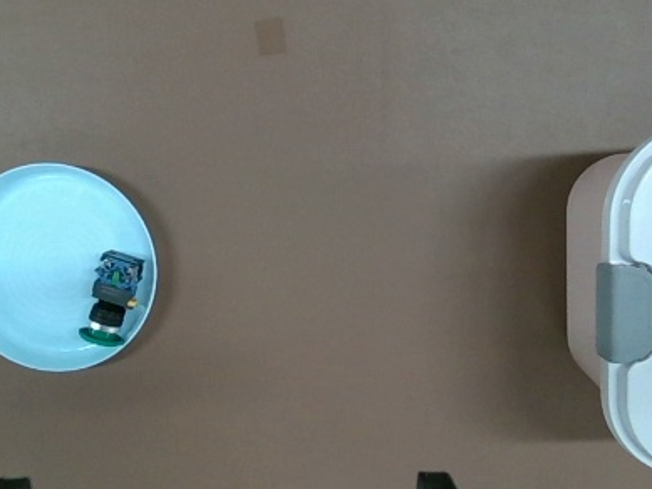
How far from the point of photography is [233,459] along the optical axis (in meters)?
0.593

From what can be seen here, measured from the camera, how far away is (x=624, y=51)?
1.823 feet

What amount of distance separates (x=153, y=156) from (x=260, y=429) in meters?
0.264

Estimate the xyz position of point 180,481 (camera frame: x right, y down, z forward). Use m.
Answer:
(-0.136, 0.221, 0.594)

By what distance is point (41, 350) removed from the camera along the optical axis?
566mm

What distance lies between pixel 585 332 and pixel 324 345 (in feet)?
0.697

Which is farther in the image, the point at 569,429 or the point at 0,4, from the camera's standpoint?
the point at 569,429

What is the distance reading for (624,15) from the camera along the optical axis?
0.552m

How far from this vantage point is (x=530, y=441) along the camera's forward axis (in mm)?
599

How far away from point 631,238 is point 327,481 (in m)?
0.340

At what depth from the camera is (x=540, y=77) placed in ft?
1.825

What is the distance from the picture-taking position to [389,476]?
599 mm

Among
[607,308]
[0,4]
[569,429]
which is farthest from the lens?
[569,429]

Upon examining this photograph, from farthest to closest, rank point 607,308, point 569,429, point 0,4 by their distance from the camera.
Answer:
point 569,429 > point 0,4 > point 607,308

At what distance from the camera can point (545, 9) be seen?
549 mm

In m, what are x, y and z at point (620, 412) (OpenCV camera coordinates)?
(0.194, 0.112, 0.446)

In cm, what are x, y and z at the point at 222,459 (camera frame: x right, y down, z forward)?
(-9.6, 19.9, 59.2)

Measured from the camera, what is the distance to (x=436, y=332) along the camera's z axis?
58.3 cm

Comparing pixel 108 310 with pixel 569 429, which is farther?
pixel 569 429

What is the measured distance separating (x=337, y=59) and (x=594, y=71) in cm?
21.3

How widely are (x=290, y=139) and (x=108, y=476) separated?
1.161 ft

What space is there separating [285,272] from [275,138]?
4.59 inches
